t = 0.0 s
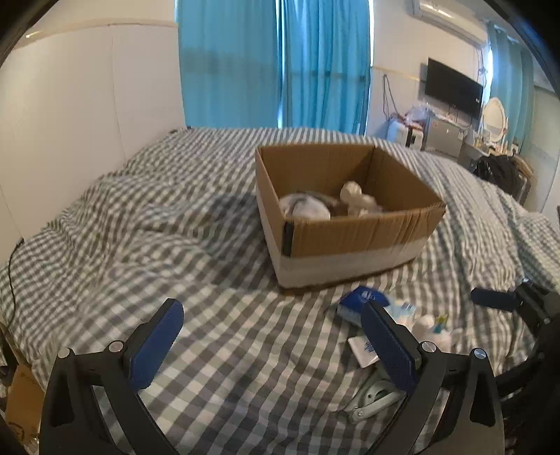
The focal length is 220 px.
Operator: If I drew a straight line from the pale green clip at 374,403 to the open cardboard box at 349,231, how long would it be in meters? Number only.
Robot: 0.159
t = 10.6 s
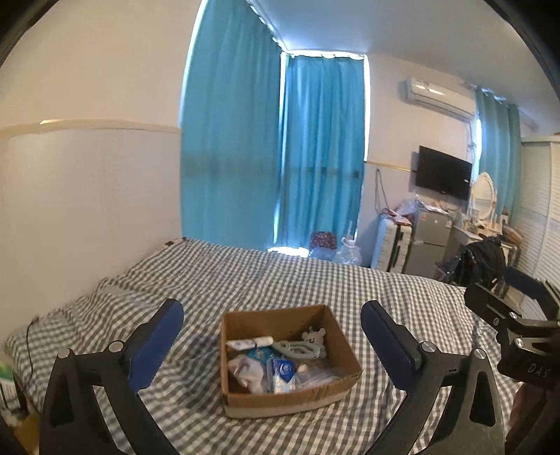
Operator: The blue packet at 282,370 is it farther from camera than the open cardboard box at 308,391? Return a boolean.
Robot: True
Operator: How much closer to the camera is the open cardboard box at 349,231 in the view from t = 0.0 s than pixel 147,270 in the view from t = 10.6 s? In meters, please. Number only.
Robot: 0.427
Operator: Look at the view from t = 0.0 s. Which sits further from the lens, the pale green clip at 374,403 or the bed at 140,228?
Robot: bed
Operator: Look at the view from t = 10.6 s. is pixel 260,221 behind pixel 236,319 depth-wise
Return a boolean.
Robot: True
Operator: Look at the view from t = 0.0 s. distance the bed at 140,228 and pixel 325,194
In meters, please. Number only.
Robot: 0.310
